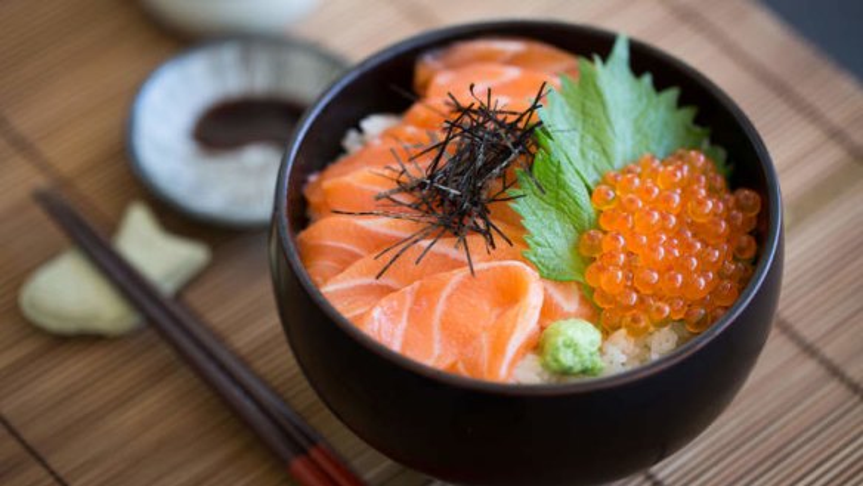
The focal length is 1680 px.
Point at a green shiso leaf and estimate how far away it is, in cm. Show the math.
Position in the image: (593, 151)
Edges: (525, 254), (649, 74)
Apparent size = √((649 - 525)² + (254 - 74)²) = 219 px
Actual size ≈ 6.2 cm
Distance = focal length × actual size / apparent size = 1680 × 6.2 / 219 = 47.6 cm
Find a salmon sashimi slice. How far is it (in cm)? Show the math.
Position in the image: (405, 271)
Edges: (324, 296), (522, 247)
Apparent size = √((522 - 324)² + (296 - 247)²) = 204 px
Actual size ≈ 5.5 cm
Distance = focal length × actual size / apparent size = 1680 × 5.5 / 204 = 45.3 cm
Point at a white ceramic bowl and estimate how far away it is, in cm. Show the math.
Position in the image: (203, 90)
Edges: (160, 197), (288, 40)
Apparent size = √((288 - 160)² + (197 - 40)²) = 203 px
Actual size ≈ 7.0 cm
Distance = focal length × actual size / apparent size = 1680 × 7.0 / 203 = 57.9 cm
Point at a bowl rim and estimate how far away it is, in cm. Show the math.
Position in the image: (525, 387)
Edges: (277, 192), (778, 250)
Apparent size = √((778 - 277)² + (250 - 192)²) = 504 px
Actual size ≈ 13.1 cm
Distance = focal length × actual size / apparent size = 1680 × 13.1 / 504 = 43.7 cm
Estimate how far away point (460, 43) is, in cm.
50.3
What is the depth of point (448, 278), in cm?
44.2
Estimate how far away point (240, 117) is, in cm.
59.0
